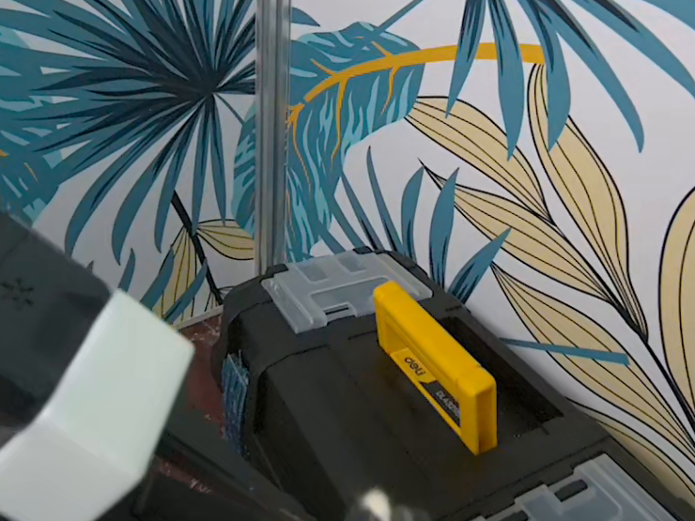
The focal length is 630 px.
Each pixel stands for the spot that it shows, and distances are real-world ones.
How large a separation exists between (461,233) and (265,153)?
0.327 metres

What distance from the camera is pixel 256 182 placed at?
0.900 m

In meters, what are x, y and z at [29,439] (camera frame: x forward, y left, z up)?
(0.116, 0.054, -0.027)

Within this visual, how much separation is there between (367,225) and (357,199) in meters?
0.033

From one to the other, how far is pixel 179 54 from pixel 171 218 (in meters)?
0.199

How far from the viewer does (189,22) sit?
0.745 m

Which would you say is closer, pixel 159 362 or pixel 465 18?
pixel 159 362

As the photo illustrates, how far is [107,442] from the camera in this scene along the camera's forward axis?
0.119 m

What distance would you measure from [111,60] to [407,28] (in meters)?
0.332

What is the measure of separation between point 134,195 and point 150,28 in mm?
190

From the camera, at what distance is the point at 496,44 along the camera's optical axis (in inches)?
22.99

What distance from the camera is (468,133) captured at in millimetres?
636

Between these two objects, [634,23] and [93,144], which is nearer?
[634,23]

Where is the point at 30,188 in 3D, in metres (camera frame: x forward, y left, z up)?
(0.705, 0.341, 0.078)

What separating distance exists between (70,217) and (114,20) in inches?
8.51

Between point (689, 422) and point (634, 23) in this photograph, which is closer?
point (634, 23)

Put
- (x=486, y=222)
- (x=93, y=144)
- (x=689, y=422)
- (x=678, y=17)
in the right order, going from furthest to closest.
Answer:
(x=93, y=144), (x=486, y=222), (x=689, y=422), (x=678, y=17)

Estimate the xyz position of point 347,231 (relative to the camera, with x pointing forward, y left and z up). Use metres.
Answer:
(0.823, -0.003, 0.040)

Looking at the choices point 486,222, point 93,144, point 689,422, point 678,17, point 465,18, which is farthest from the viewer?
point 93,144

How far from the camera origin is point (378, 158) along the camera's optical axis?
2.449 ft

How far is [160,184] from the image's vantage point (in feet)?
2.651

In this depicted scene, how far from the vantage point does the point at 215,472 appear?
0.674 ft

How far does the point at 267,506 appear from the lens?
0.213 m
